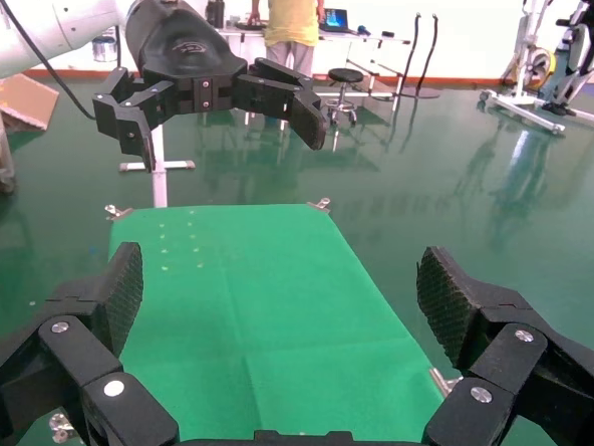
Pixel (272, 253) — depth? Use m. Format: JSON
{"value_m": 1.02}

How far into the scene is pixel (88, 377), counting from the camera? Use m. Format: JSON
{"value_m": 0.08}

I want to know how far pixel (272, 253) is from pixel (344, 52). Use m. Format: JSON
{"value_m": 3.79}

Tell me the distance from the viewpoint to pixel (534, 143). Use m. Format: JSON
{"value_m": 3.63}

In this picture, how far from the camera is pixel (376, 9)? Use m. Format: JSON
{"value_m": 4.48}

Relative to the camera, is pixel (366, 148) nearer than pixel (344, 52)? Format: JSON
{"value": true}

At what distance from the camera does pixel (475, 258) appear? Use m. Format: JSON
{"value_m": 2.28}

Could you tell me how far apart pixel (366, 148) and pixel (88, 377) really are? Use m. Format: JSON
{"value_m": 3.40}

